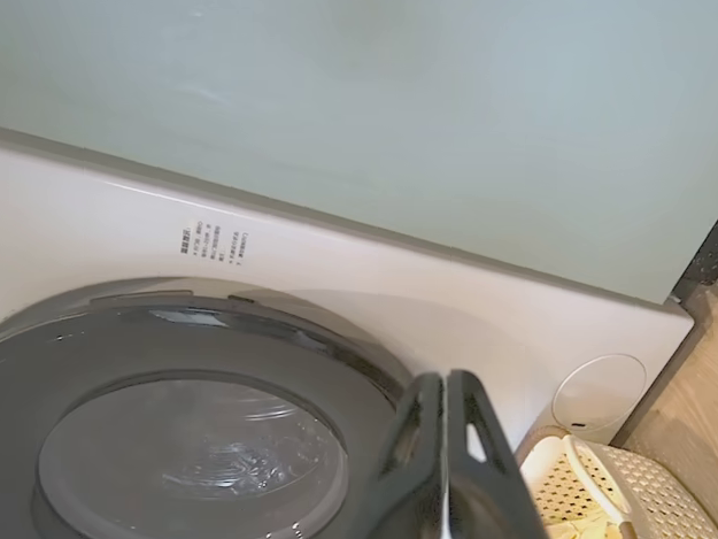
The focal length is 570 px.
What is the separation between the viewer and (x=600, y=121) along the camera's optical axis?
418 mm

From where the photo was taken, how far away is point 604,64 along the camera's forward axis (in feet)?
1.30

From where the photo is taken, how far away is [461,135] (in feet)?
1.36

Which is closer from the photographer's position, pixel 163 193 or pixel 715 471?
pixel 163 193

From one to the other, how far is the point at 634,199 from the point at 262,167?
0.30m

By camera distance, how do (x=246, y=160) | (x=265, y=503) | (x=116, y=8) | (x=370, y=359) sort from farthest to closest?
1. (x=265, y=503)
2. (x=370, y=359)
3. (x=246, y=160)
4. (x=116, y=8)

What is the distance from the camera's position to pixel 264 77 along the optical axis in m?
0.39

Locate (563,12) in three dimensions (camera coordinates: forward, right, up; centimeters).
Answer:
(37.9, 13.9, 17.6)

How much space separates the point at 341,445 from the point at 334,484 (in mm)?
67

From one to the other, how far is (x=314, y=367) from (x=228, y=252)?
116mm

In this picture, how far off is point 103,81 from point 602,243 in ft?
1.27

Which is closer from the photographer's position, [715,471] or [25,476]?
[715,471]

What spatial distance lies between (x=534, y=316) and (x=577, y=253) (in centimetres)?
7.1

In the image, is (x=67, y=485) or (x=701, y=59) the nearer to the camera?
(x=701, y=59)

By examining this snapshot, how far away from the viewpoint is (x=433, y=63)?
390mm

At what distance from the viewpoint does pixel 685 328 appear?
52.9 cm

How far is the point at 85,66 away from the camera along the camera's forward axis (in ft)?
1.24

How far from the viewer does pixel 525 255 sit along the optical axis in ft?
1.54

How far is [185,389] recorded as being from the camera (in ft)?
1.72

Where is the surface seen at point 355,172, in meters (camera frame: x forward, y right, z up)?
(0.422, -0.002, 0.069)

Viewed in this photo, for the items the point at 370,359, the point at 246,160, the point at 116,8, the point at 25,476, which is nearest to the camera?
the point at 116,8

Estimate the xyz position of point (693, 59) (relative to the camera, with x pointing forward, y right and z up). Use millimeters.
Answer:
(400, 250, 160)

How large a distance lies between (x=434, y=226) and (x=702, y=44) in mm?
243
